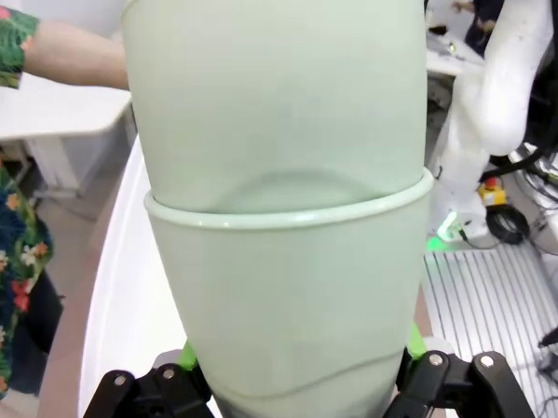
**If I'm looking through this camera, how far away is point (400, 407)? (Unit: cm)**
7.4cm

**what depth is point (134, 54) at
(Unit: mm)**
65mm

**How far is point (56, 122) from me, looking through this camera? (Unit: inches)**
34.5in

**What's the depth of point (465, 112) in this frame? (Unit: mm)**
608mm

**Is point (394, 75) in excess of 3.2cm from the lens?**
yes

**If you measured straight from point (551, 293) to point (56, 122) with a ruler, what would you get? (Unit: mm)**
1527mm

